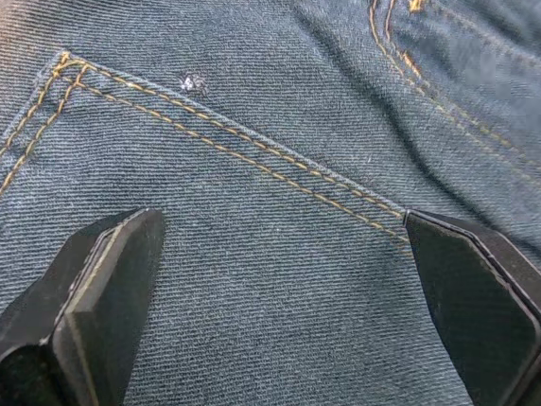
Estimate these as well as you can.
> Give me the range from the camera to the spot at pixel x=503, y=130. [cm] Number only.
13.4
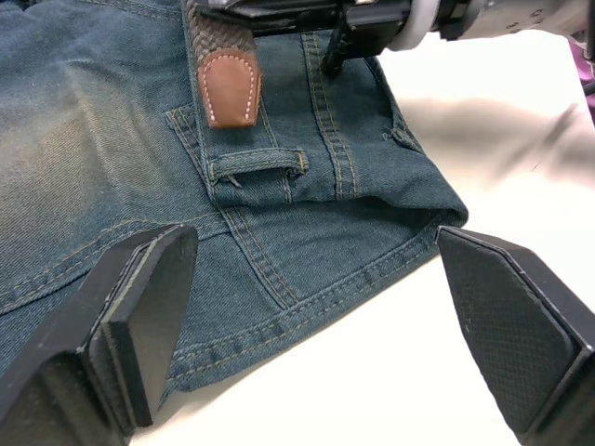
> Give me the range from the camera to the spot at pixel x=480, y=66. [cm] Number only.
32.6
